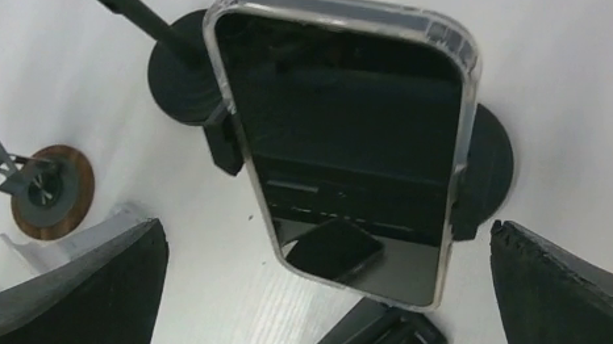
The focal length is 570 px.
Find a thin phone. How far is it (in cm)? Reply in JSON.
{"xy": [345, 71], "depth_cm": 15.3}
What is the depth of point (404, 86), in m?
0.149
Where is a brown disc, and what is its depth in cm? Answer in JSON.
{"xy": [58, 152], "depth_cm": 55.6}
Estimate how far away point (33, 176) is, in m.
0.535
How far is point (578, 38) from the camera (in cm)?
44.5
